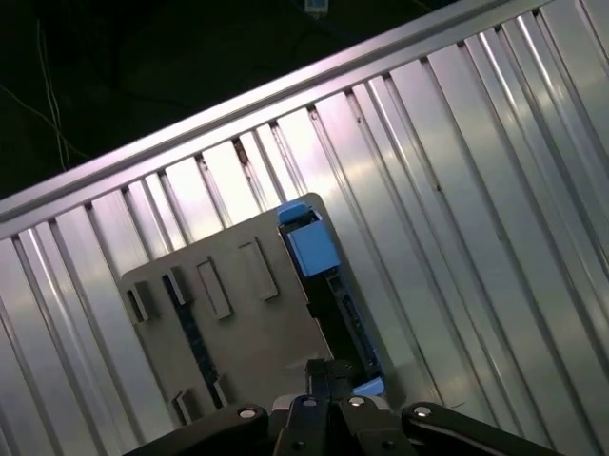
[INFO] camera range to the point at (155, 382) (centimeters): 36
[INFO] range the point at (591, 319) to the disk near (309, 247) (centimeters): 32
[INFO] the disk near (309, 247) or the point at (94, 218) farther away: point at (94, 218)
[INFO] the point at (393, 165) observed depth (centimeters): 37
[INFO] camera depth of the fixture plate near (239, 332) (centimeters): 36
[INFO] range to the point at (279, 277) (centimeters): 35
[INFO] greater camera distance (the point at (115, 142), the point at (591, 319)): point at (115, 142)
